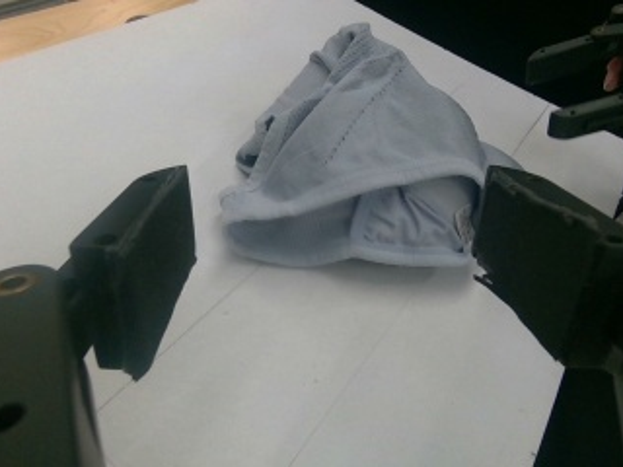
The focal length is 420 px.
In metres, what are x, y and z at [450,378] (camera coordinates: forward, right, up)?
(0.266, 0.088, -0.091)

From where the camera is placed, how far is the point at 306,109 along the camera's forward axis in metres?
0.290

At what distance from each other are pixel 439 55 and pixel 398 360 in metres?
0.409

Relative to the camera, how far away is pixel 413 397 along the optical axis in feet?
0.832

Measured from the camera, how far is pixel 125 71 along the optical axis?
0.388 metres

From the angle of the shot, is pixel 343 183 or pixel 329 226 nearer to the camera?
pixel 343 183

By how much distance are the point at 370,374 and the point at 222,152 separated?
0.685 feet

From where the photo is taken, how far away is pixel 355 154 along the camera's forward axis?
269mm

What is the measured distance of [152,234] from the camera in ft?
0.274

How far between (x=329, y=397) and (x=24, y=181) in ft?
0.831

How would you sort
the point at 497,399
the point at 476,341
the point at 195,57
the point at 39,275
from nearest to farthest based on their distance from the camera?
the point at 39,275 < the point at 497,399 < the point at 476,341 < the point at 195,57

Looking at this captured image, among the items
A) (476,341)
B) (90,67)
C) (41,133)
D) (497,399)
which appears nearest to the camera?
(497,399)

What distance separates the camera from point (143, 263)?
0.261ft

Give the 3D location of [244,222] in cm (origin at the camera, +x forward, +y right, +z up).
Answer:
(29.0, -4.6, 0.7)

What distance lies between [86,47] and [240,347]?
33.4 centimetres

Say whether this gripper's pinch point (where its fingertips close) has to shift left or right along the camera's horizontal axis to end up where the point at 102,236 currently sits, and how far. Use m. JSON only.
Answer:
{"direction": "left", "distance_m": 0.041}

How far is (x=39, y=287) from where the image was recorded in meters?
0.069

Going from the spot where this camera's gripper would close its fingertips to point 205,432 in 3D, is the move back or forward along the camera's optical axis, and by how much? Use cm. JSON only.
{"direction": "forward", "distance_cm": 11.1}

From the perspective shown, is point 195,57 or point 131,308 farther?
point 195,57

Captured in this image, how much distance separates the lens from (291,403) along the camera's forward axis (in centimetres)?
23.7

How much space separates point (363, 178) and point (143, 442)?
0.189 metres

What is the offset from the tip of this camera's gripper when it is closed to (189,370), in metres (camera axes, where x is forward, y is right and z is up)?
(0.128, -0.072, -0.082)

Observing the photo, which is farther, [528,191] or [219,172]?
[219,172]

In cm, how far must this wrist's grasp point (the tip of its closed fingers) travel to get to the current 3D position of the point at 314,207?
16.0

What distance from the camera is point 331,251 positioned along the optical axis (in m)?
0.289

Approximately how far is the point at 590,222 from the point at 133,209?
0.286 feet

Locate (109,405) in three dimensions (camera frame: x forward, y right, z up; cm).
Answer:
(21.6, -10.4, -8.9)
